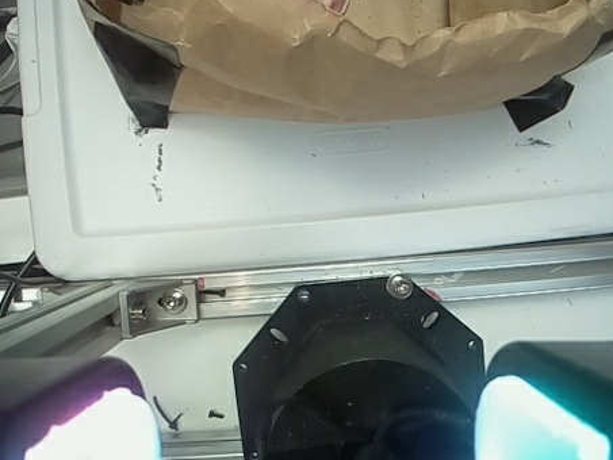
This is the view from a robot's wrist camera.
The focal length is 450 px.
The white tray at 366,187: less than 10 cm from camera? No.
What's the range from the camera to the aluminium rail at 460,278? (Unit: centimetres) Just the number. 28.6
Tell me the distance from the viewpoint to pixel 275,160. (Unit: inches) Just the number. 11.2
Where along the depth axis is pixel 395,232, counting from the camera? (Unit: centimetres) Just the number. 28.3
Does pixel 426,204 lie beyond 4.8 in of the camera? Yes.
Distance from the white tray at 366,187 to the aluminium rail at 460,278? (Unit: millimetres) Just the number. 84
